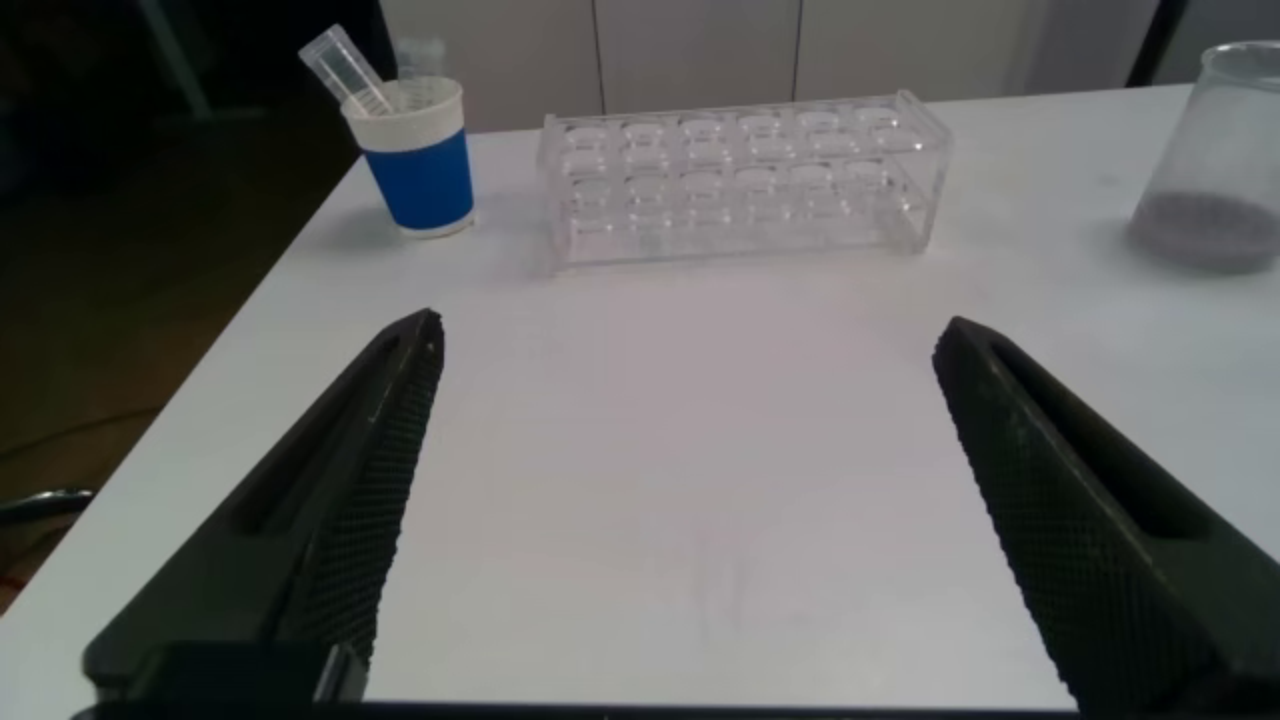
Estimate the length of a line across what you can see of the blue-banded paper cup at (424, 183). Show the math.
True span ≈ 8.8 cm
Edges: (405, 112), (439, 235)
Apparent span = √((439 - 405)² + (235 - 112)²) = 128 px
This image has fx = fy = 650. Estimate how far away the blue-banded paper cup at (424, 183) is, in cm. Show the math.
Depth = focal length · true span / apparent span = 650 · 8.8 / 128 = 44.7 cm
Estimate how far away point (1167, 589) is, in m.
0.065
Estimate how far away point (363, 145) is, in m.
0.417
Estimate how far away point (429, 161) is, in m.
0.419
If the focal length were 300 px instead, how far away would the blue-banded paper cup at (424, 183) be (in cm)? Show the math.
Depth = focal length · true span / apparent span = 300 · 8.8 / 128 = 20.6 cm
